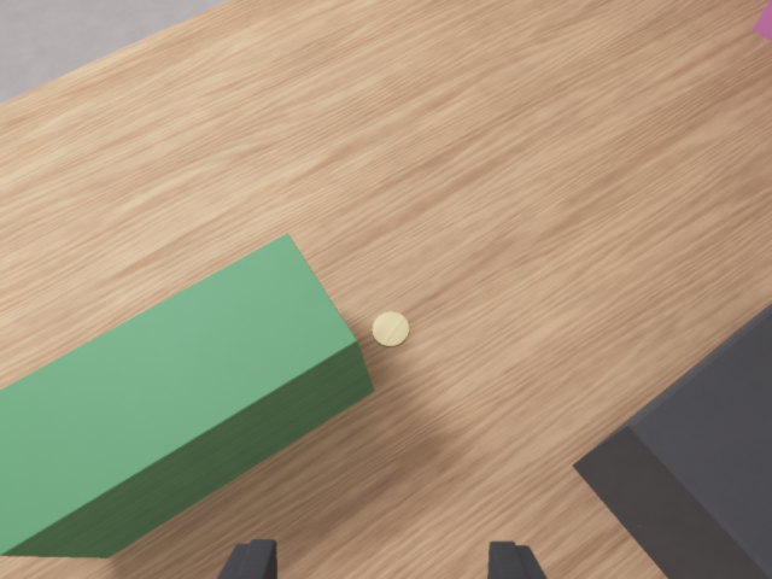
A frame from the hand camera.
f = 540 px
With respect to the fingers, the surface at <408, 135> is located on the right.
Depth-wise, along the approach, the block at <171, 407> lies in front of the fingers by 7cm.
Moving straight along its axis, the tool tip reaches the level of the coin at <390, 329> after 15cm.
